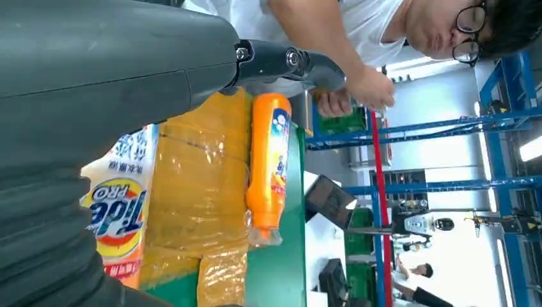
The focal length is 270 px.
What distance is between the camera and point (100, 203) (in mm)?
217

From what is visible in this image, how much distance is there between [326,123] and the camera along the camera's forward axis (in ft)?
9.726

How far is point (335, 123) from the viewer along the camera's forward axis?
291.1 cm

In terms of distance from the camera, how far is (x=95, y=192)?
8.47 inches

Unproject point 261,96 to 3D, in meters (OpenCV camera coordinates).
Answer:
(-0.031, -0.127, 0.590)

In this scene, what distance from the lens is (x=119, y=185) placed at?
9.13 inches

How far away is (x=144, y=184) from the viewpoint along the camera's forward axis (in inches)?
10.06

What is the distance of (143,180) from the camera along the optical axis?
0.836 feet

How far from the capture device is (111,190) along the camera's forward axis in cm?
22.6

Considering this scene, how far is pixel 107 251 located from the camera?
0.219 meters
